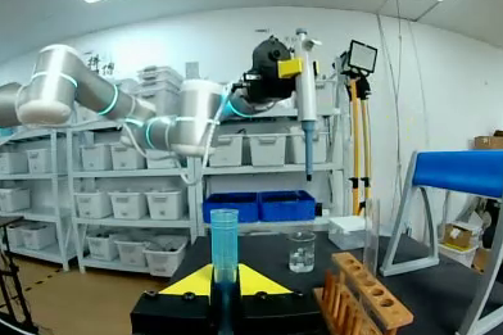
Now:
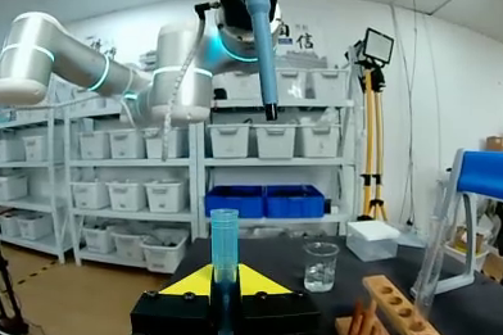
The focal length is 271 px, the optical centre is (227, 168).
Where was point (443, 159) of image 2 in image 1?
hidden
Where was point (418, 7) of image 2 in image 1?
[403, 14]
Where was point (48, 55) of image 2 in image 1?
[72, 82]
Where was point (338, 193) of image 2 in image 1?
[329, 196]
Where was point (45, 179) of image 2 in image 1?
[48, 190]
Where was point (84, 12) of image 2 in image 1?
[81, 28]
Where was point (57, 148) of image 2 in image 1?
[59, 160]
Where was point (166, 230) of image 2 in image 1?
[166, 236]
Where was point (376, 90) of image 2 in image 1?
[362, 98]
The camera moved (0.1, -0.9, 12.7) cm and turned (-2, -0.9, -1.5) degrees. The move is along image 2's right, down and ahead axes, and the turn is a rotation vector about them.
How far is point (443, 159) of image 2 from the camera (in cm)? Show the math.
In image 1: hidden, so can't triangulate
Estimated depth ≈ 222.0 cm
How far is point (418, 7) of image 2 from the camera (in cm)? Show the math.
In image 1: (403, 14)
Lens distortion: too large to triangulate
Estimated depth ≈ 205.6 cm
